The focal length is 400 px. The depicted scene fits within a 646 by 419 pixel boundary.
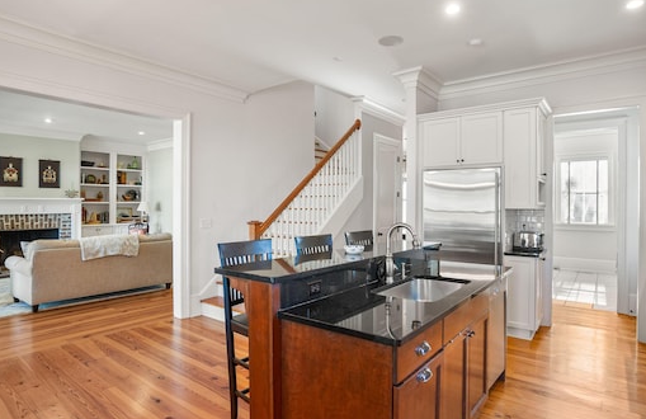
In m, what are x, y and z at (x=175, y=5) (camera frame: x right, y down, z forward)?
(-1.15, -1.59, 3.10)

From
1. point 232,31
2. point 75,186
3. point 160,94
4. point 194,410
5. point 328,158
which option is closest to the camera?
point 194,410

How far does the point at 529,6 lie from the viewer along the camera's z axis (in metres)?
3.13

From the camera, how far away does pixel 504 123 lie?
424cm

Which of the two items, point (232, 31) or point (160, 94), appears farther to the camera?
point (160, 94)

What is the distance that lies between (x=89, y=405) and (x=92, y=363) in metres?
0.80

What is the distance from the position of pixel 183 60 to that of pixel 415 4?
2.54 m

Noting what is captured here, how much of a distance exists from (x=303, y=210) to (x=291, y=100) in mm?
2003

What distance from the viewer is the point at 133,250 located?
570 centimetres

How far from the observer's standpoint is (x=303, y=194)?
549 centimetres

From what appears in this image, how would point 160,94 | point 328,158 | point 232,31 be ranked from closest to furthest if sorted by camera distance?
point 232,31 < point 160,94 < point 328,158

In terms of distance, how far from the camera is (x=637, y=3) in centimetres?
307

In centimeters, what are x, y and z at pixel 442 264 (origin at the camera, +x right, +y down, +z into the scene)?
(100, 47, 344)

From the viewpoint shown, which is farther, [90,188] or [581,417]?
[90,188]

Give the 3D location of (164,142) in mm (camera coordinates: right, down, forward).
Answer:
(-3762, -1576, 9448)

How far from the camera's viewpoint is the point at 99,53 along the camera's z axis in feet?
12.9

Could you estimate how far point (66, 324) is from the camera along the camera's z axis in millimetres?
4485

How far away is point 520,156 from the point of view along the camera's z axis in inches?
164

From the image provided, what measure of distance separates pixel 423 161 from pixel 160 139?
6819 millimetres

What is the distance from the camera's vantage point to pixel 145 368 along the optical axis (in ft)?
11.0

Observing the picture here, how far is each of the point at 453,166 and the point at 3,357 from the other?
473cm

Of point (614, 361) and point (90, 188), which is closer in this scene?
point (614, 361)

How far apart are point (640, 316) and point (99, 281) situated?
6342 mm
